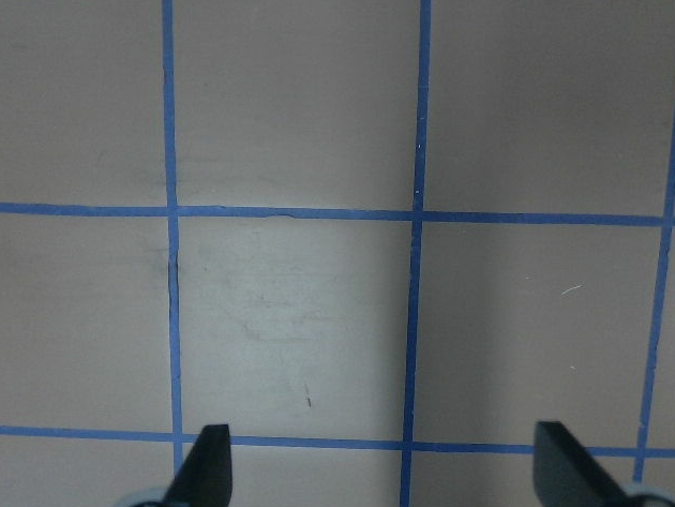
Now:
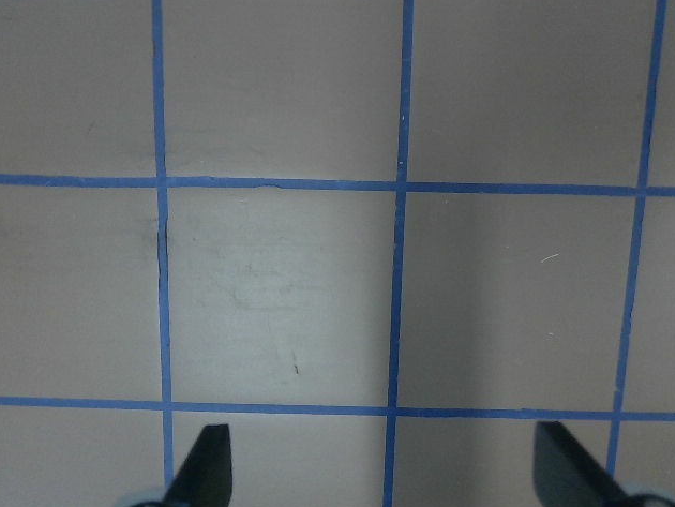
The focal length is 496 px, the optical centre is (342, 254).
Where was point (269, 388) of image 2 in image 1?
[281, 421]
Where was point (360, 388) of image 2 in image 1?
[375, 422]
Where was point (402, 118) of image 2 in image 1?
[418, 146]
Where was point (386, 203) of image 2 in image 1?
[401, 232]
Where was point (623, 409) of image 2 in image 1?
[647, 446]
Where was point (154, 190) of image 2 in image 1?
[165, 219]
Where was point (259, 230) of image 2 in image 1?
[272, 261]
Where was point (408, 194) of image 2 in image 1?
[424, 224]
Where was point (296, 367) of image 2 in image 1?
[308, 399]
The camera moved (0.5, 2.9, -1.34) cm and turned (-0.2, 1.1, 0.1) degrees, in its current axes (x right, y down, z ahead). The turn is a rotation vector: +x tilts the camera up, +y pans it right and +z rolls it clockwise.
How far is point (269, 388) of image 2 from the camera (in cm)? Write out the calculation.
In image 1: (281, 421)
Lens distortion: small
With the camera's turn undone = (281, 421) rotated by (0.2, -1.1, -0.1) degrees = (272, 420)
Shift in y = 420 - 388 = 32 px
Pixels from centre = 420 - 254 = 166 px
Depth = (focal length × move down - pixels from centre × move ahead) / shift = (496 × 2.9 - 166 × (-1.34)) / 32 = (1438.4 - (-222.44)) / 32 = 1660.84 / 32 = 51.9 cm
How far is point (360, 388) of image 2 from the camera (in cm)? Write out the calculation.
In image 1: (375, 422)
Lens distortion: small
With the camera's turn undone = (375, 422) rotated by (0.2, -1.1, -0.1) degrees = (366, 420)
Shift in y = 420 - 388 = 32 px
Pixels from centre = 420 - 254 = 166 px
Depth = (focal length × move down - pixels from centre × move ahead) / shift = (496 × 2.9 - 166 × (-1.34)) / 32 = (1438.4 - (-222.44)) / 32 = 1660.84 / 32 = 51.9 cm
